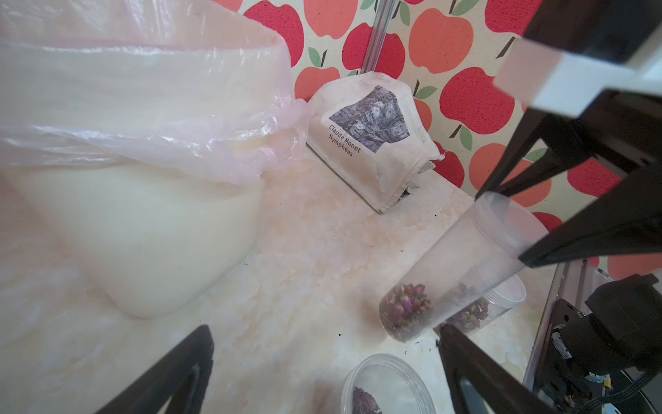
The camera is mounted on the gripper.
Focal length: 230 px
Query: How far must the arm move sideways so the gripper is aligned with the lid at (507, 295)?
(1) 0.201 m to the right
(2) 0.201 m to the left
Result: 1
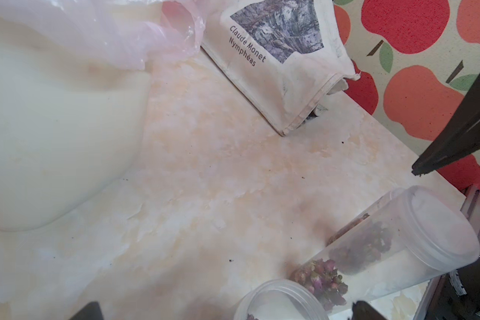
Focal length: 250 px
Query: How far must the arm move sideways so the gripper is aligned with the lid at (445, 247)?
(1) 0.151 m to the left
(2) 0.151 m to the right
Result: 2
